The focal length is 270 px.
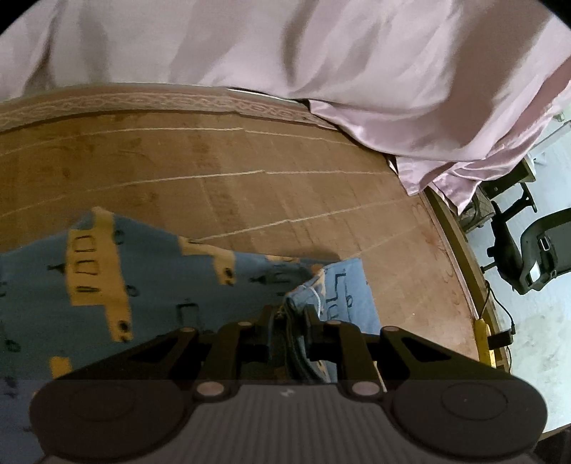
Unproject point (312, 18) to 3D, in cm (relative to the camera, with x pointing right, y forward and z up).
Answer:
(2.7, 24.9, 28.5)

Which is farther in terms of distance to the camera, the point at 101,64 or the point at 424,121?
the point at 424,121

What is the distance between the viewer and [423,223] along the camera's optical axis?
0.53 metres

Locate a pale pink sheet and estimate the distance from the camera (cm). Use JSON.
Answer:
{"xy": [321, 64], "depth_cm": 33.1}

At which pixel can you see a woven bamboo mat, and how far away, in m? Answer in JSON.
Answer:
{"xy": [232, 186], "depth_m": 0.246}

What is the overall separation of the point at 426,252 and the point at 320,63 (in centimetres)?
38.3

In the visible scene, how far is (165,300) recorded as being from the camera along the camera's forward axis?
0.533 ft

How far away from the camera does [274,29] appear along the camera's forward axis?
0.840 feet

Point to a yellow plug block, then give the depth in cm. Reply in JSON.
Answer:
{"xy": [482, 343], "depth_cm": 48.8}

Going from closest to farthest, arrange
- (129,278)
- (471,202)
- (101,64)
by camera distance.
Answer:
(129,278)
(101,64)
(471,202)

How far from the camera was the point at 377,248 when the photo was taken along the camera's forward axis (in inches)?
14.09

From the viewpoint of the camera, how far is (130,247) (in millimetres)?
159

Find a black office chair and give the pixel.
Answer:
(535, 257)

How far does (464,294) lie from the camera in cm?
54.3

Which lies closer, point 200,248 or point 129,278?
point 129,278

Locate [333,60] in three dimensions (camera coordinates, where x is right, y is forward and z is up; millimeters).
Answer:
(61, 324, 270)

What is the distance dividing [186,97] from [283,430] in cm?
31.1

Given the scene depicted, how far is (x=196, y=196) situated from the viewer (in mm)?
217

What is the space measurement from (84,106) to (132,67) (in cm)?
8.4

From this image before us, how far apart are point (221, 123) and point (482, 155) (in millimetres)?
481

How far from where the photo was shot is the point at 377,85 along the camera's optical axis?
367 millimetres
